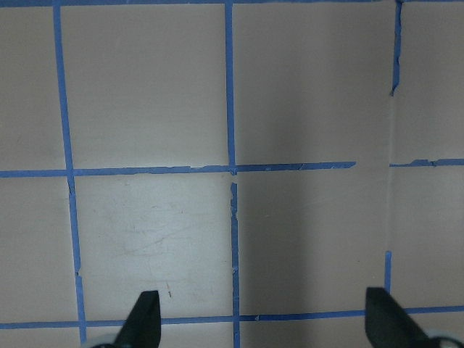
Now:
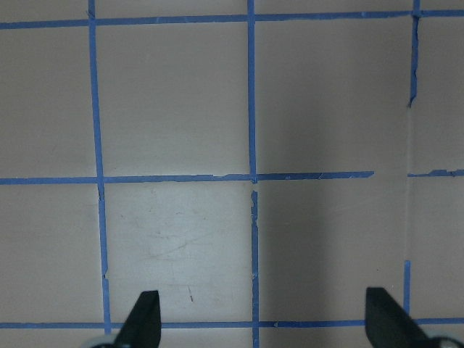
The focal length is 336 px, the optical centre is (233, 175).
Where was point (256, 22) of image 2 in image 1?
[233, 5]
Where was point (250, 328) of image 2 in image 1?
[231, 323]
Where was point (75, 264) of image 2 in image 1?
[46, 261]
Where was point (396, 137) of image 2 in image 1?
[378, 126]
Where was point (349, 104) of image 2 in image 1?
[330, 92]
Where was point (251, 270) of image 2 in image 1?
[231, 263]
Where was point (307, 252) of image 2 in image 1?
[288, 245]
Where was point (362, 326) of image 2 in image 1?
[344, 318]
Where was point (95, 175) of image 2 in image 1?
[64, 167]
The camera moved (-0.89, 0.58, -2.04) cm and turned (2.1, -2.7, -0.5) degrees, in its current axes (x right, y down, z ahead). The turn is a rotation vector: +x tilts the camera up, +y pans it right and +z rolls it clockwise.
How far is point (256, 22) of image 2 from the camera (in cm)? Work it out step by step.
Match in image 1: (233, 5)
Lens distortion: small
Without the rotation = (233, 5) rotated by (-2.1, 2.7, 0.5) degrees = (250, 20)
Disparity in x = 250 − 256 = -6 px, too small to triangulate
Depth by eye ≈ 50.1 cm
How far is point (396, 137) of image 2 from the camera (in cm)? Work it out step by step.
Match in image 1: (378, 126)
Lens distortion: small
Without the rotation = (378, 126) rotated by (-2.1, 2.7, 0.5) degrees = (397, 139)
Disparity in y = 139 − 137 = 2 px, too small to triangulate
Depth by eye ≈ 51.2 cm
